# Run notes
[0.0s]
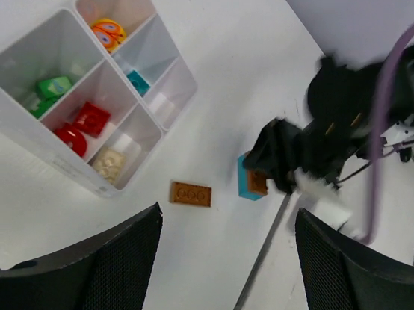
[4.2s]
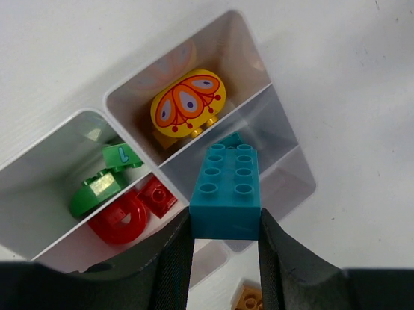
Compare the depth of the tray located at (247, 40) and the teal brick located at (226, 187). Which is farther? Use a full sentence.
Between the tray located at (247, 40) and the teal brick located at (226, 187), the one lying at greater depth is the tray.
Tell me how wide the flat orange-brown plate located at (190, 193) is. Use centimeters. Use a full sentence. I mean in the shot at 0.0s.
Measured across, the flat orange-brown plate located at (190, 193) comes to 3.2 cm.
